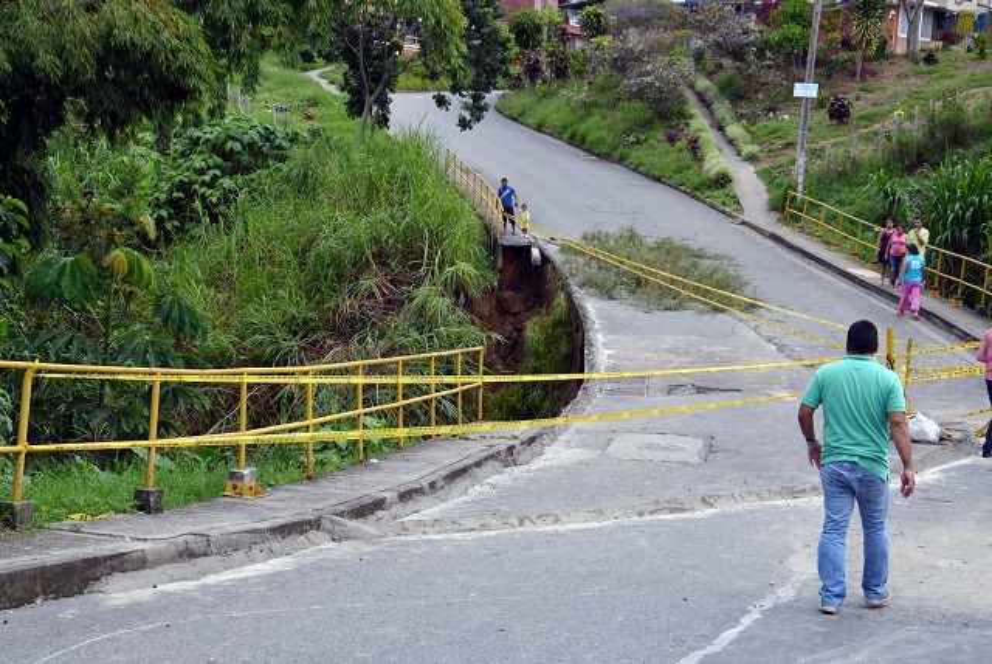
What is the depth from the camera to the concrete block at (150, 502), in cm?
870.3
